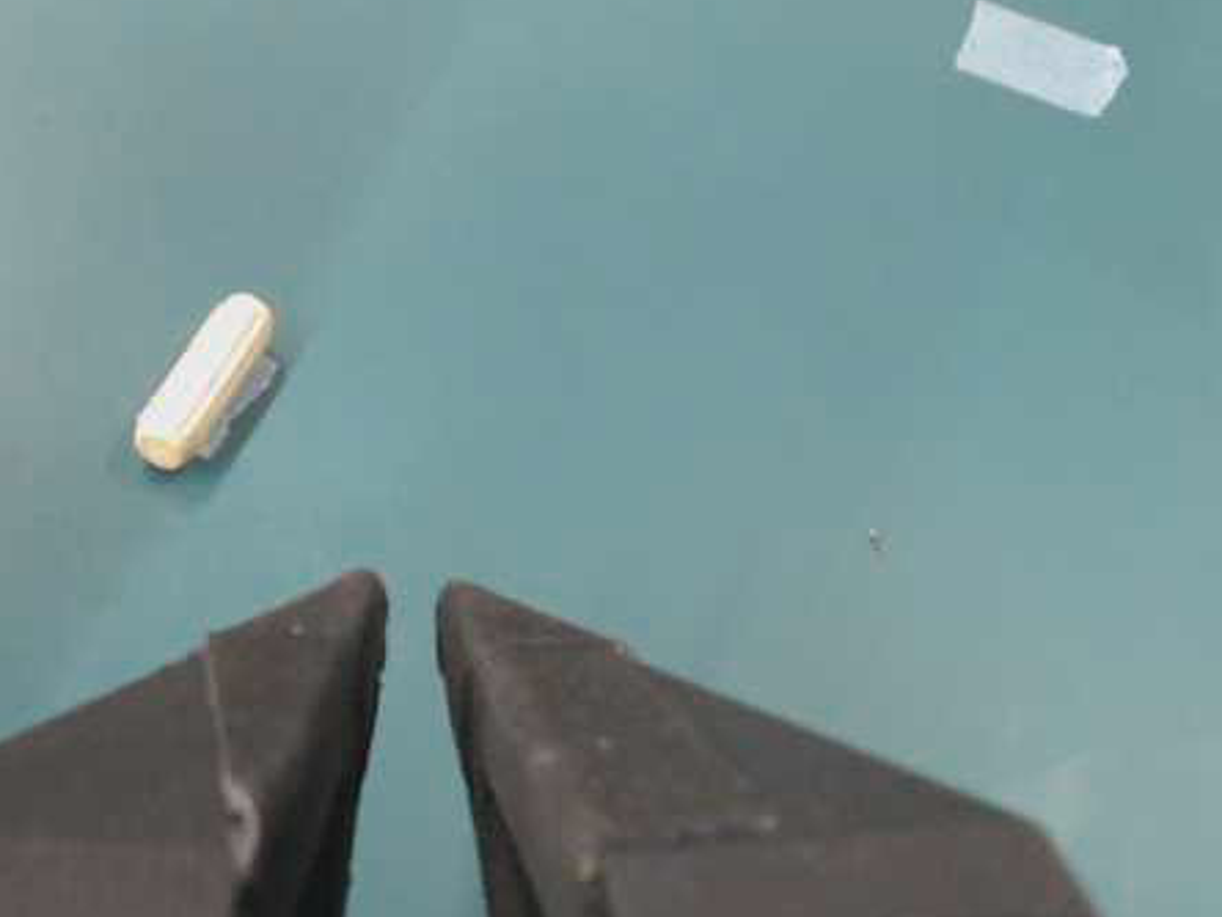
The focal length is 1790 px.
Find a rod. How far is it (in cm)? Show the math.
Pixel: (207, 384)
Edges: (176, 360), (246, 413)
Size in pixels = √((246 - 176)² + (413 - 360)²) = 88 px
True size ≈ 1.1 cm
Depth = focal length × true size / size in pixels = 1790 × 1.1 / 88 = 22.4 cm
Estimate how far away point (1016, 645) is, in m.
0.224
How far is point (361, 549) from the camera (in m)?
0.213
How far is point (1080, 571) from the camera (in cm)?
23.1
